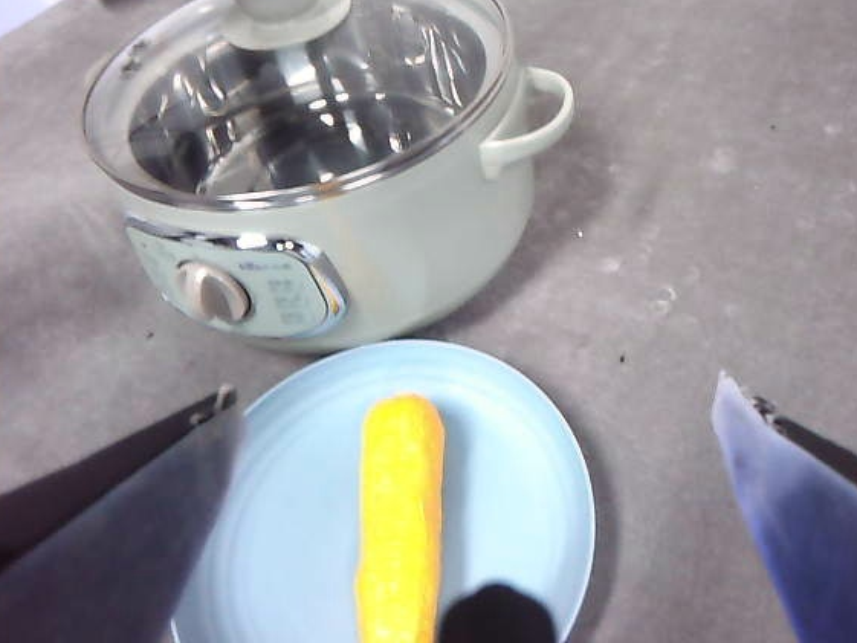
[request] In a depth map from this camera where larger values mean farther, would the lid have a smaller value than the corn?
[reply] no
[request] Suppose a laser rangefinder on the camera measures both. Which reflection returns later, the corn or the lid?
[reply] the lid
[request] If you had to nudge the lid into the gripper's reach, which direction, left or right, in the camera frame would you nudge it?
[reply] right
